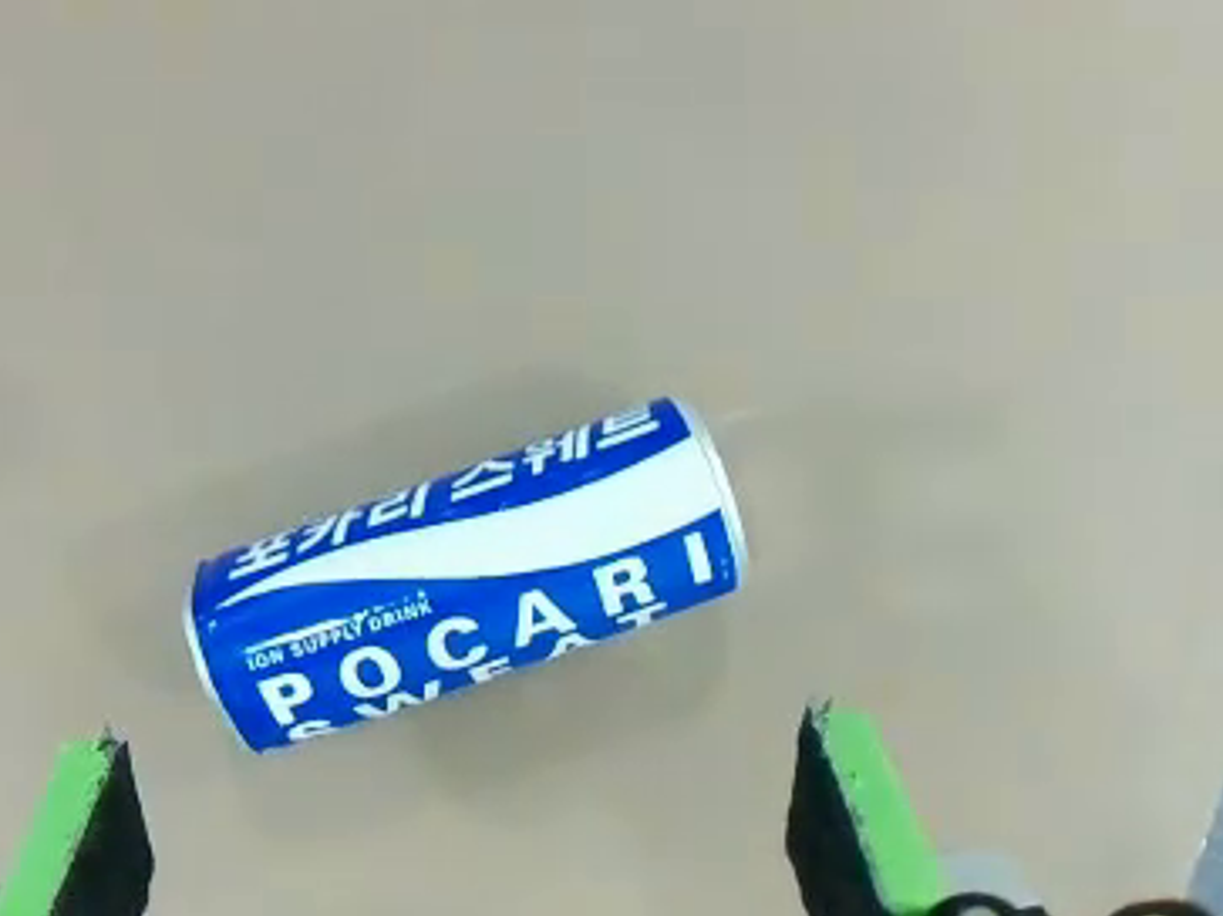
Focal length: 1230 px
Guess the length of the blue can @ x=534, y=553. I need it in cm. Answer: Roughly 12.4 cm.
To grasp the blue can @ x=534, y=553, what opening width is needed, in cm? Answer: Roughly 4.7 cm.
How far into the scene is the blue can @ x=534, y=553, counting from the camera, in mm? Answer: Roughly 263 mm.
